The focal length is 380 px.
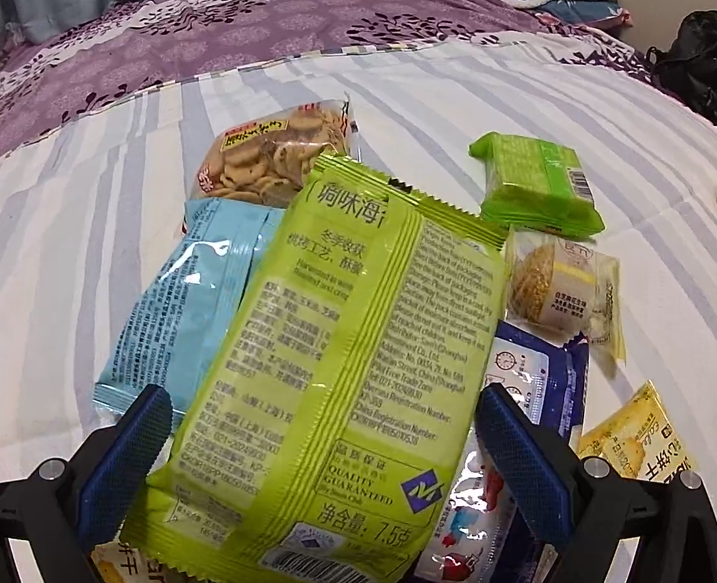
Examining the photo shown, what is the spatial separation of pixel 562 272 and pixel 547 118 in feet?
0.68

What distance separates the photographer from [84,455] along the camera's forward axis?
6.5 cm

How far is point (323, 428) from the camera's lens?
0.279ft

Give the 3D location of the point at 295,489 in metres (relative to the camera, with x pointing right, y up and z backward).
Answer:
(-0.013, -0.045, -0.079)

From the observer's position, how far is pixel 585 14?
0.76 m

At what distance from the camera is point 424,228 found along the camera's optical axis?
0.12 meters

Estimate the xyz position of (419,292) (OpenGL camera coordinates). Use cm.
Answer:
(1.7, 0.0, -10.8)

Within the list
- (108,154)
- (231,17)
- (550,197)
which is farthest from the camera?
(231,17)

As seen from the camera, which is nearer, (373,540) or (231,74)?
(373,540)

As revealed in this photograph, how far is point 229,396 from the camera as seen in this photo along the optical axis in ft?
0.27

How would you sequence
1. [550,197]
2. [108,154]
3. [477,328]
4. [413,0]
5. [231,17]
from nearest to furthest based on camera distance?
[477,328]
[550,197]
[108,154]
[231,17]
[413,0]

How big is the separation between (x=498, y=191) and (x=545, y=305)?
66 millimetres

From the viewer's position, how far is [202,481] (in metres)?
0.08

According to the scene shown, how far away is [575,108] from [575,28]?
2.690 ft

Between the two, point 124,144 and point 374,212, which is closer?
point 374,212

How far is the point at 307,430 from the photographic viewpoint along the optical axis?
0.276 ft

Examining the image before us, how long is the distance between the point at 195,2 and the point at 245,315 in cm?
105.4

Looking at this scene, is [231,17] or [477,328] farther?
[231,17]

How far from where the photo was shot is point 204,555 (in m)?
0.08

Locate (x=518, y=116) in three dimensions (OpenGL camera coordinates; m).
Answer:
(0.134, 0.141, -0.273)

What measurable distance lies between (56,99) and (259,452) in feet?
2.44

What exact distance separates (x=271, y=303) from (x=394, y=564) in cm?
7.6

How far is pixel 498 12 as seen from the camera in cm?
71.5
